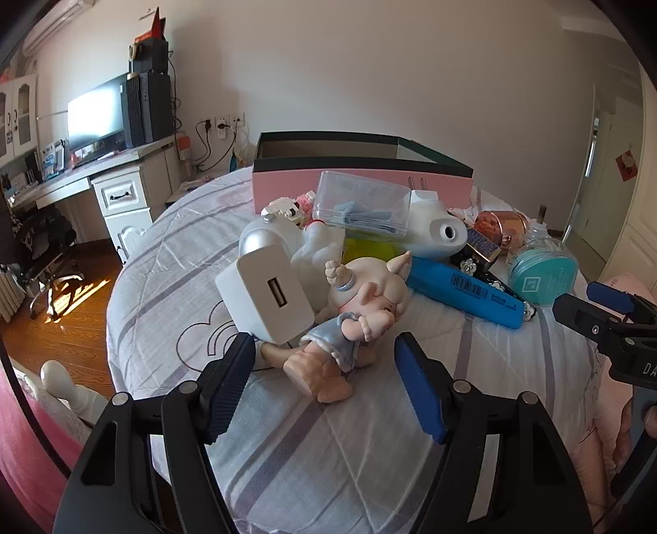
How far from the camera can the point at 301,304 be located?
111 mm

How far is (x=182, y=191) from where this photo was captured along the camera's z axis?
1079mm

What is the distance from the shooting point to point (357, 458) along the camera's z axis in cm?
8.1

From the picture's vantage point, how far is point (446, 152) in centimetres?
143.4

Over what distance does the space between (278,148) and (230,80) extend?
3.574 feet

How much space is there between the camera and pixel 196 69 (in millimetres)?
928

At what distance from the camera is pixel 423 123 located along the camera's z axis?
51.38 inches

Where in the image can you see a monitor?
[95, 115]

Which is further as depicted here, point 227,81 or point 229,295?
point 227,81

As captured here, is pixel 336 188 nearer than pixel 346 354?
No

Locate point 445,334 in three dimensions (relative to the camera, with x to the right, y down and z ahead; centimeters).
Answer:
(7.2, 3.8, 13.4)

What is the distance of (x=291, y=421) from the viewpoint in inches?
3.68

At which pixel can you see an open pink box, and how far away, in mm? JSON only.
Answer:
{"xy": [291, 185], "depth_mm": 246}

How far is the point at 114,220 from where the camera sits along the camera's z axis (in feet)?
2.787

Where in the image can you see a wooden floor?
[61, 328]

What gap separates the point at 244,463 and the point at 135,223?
1179mm

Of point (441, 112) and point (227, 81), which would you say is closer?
point (227, 81)

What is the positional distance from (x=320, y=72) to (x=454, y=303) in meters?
1.443

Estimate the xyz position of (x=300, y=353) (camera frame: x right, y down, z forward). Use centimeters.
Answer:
(-0.9, 3.4, 10.1)

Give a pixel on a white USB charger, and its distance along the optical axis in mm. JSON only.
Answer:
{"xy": [267, 296], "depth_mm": 103}

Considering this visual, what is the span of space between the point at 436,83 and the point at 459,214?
4.905 feet
